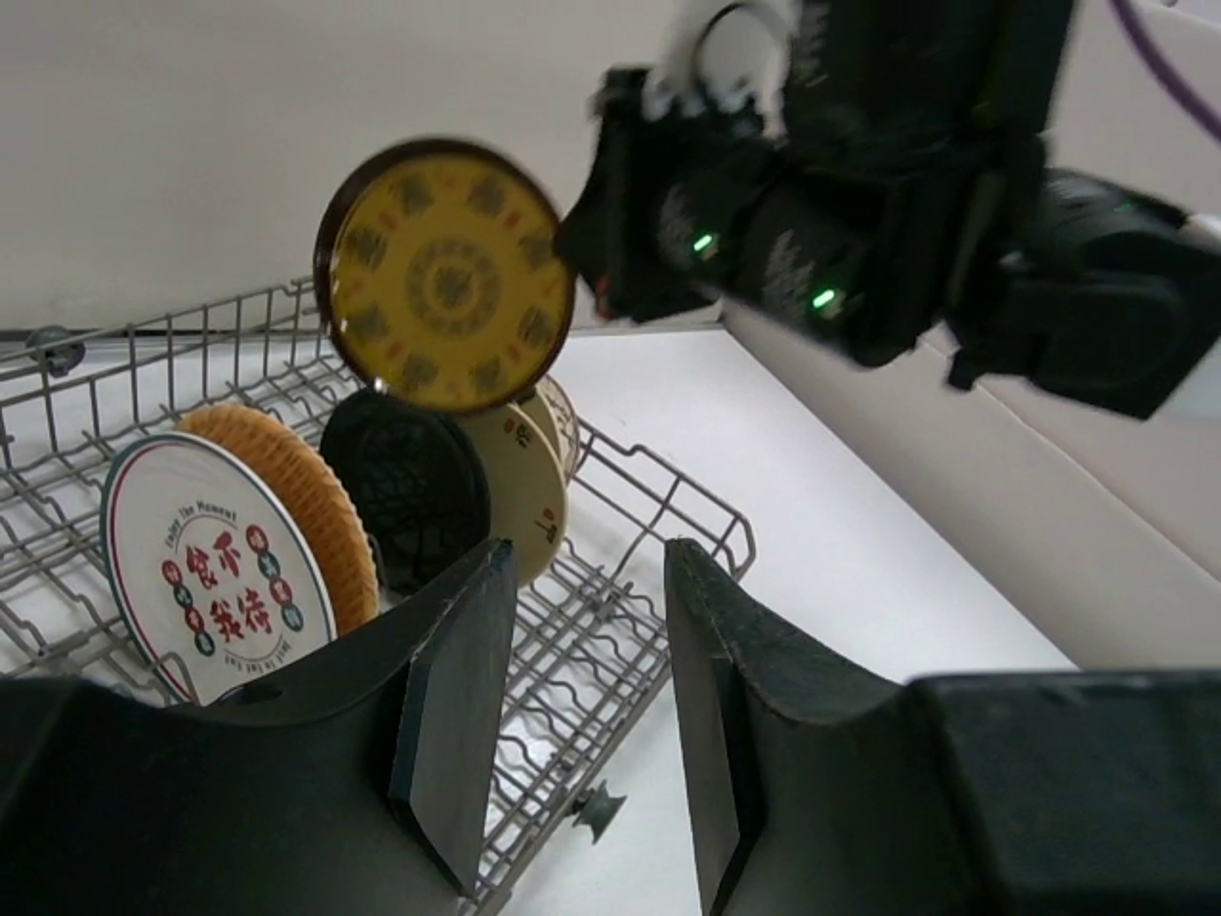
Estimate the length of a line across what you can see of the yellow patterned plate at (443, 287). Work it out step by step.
Real size ≈ 14.5 cm
Edge pixels: (407, 144), (478, 410)
Apparent size = √((478 - 407)² + (410 - 144)²) = 275 px
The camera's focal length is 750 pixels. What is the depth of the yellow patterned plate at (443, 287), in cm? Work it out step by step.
Distance from the camera = focal length × real size / apparent size = 750 × 14.5 / 275 = 39.5 cm
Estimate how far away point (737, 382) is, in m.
0.958
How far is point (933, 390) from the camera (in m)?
0.875
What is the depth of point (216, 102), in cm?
56.2
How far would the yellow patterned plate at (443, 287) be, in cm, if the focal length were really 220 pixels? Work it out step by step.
Distance from the camera = focal length × real size / apparent size = 220 × 14.5 / 275 = 11.6 cm
